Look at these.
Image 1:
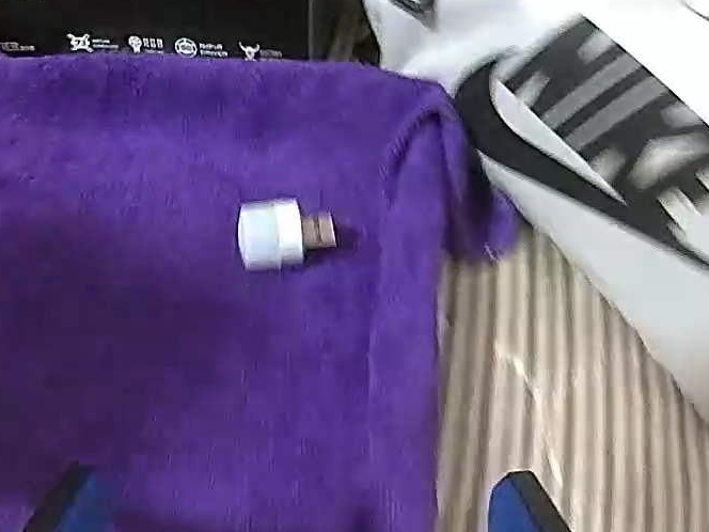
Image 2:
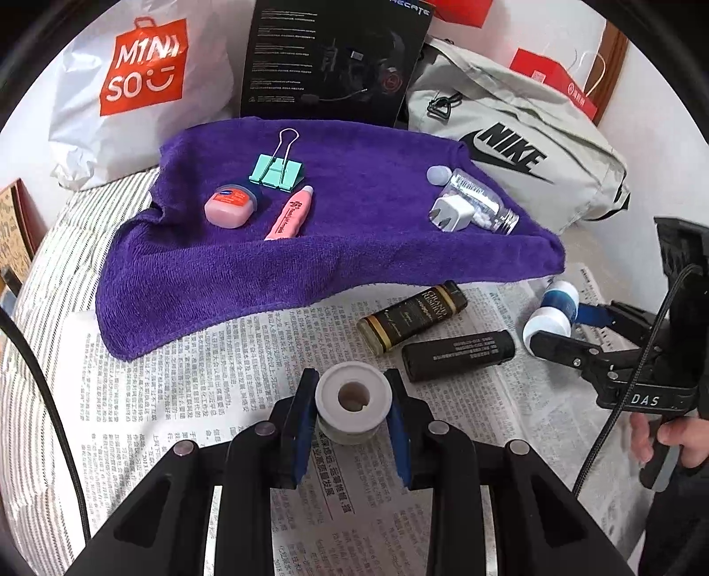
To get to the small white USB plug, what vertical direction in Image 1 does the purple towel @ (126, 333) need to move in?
up
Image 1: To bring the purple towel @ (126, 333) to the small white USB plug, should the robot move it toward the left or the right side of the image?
right
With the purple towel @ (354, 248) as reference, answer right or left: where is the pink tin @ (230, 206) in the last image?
left
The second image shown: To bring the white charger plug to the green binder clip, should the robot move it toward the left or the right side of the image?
left
